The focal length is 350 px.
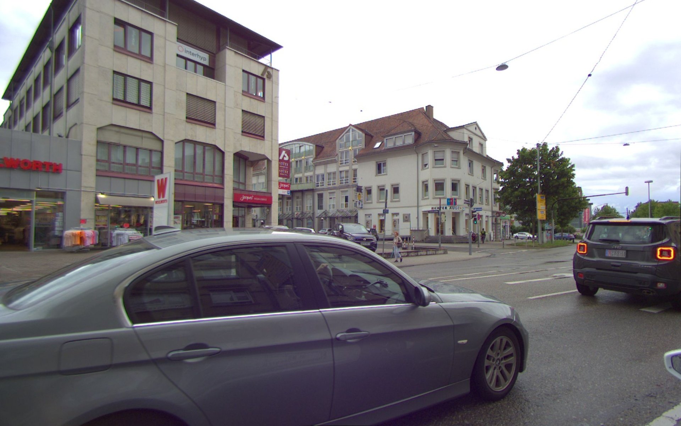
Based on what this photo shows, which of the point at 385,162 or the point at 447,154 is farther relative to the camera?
the point at 385,162

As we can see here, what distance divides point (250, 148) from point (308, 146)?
2968 cm

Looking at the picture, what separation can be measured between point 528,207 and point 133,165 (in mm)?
38960

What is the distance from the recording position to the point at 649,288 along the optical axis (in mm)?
6264

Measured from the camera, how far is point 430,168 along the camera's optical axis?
132 ft

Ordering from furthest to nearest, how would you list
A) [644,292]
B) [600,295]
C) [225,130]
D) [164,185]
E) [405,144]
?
1. [405,144]
2. [225,130]
3. [164,185]
4. [600,295]
5. [644,292]

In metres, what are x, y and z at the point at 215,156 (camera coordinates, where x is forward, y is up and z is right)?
(25.38, 4.10, -9.31)

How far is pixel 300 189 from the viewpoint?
57.1 m

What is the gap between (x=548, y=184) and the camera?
36.9 metres

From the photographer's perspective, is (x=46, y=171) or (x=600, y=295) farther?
(x=46, y=171)

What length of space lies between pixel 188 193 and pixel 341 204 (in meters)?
29.9

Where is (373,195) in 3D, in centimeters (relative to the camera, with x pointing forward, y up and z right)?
(4631, 258, 402)

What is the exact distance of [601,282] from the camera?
689 cm

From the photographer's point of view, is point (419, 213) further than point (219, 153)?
Yes

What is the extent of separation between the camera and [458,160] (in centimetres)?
4029

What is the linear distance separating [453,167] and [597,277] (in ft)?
113

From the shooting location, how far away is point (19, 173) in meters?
17.0

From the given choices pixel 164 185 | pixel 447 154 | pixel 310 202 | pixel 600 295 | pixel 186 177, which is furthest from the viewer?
pixel 310 202

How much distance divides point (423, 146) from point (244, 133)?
22.2 m

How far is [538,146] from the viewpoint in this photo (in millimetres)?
37410

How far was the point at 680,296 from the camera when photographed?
6.06m

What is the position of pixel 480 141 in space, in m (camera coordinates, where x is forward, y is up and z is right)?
(49.30, 10.08, 19.40)

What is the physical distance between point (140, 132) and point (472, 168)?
38.5 meters
